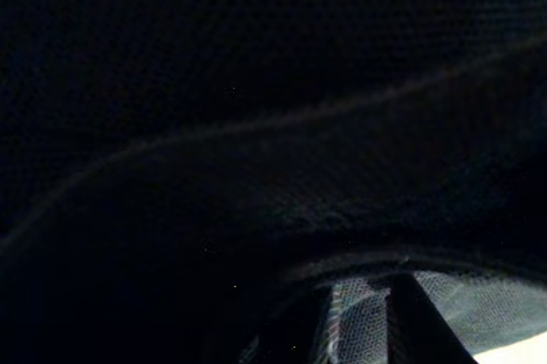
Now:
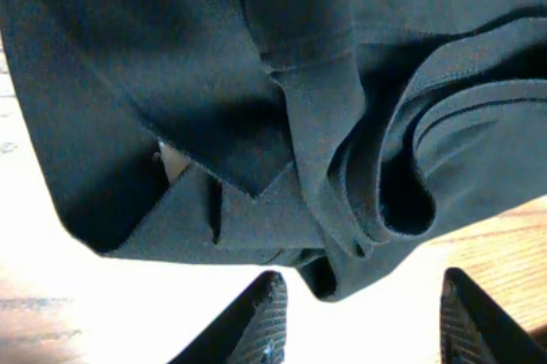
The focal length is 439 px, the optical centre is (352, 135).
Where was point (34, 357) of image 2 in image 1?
out of view
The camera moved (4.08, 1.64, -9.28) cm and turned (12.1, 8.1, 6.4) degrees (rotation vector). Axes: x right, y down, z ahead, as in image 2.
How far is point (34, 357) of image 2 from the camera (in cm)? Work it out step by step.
Same point in image 1: out of view, so can't triangulate
Estimated depth ≈ 17.6 cm
